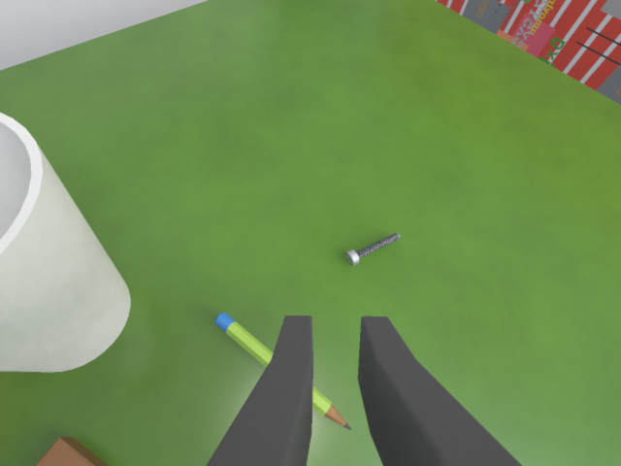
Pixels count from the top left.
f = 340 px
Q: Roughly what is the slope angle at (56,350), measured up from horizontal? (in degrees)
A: Around 83 degrees.
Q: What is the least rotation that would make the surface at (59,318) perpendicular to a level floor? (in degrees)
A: Around 7 degrees.
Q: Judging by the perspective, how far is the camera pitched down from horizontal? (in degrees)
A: Around 60 degrees.
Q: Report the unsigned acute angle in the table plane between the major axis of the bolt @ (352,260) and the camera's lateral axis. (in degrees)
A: Around 28 degrees.
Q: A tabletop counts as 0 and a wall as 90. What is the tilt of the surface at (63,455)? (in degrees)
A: Around 0 degrees.
